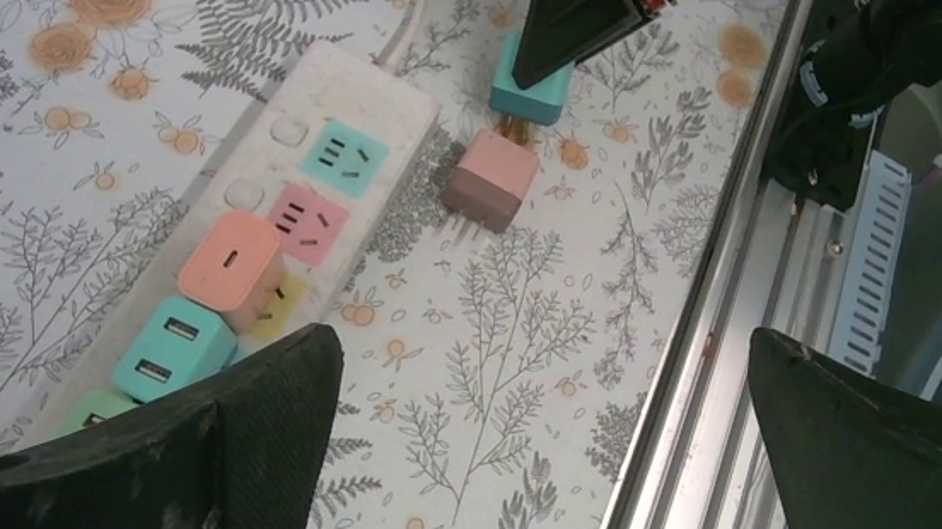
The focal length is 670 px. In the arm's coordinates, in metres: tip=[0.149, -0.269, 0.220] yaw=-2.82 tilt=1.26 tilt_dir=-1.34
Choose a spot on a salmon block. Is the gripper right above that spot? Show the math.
Salmon block: pixel (227, 255)
Spot straight below the gripper: (432, 441)
Offset right in the image ≈ -0.096 m
Offset up in the image ≈ 0.063 m
Image right, in the arm's axes = (cos(yaw), sin(yaw)) = (cos(-2.82), sin(-2.82)) = (-0.949, -0.316)
Image up, in the arm's axes = (-sin(yaw), cos(yaw)) = (0.316, -0.949)
Move = offset right · image right + offset up · image up = -0.096 · (-0.949, -0.316) + 0.063 · (0.316, -0.949) = (0.111, -0.029) m
Target = tip + move = (0.149, -0.269) + (0.111, -0.029) = (0.260, -0.298) m
Distance to move = √(0.111² + (-0.029)²) = 0.115 m
Lined up (within 0.02 m)? 0.115 ≥ 0.02, so no
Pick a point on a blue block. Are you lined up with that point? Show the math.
Blue block: pixel (176, 348)
Spot straight below the gripper: (432, 441)
Offset right in the image ≈ -0.108 m
Offset up in the image ≈ 0.022 m
Image right, in the arm's axes = (cos(yaw), sin(yaw)) = (cos(-2.82), sin(-2.82)) = (-0.949, -0.316)
Image up, in the arm's axes = (-sin(yaw), cos(yaw)) = (0.316, -0.949)
Move = offset right · image right + offset up · image up = -0.108 · (-0.949, -0.316) + 0.022 · (0.316, -0.949) = (0.109, 0.013) m
Target = tip + move = (0.149, -0.269) + (0.109, 0.013) = (0.258, -0.256) m
Distance to move = √(0.109² + 0.013²) = 0.110 m
Lined up (within 0.02 m)? 0.110 ≥ 0.02, so no
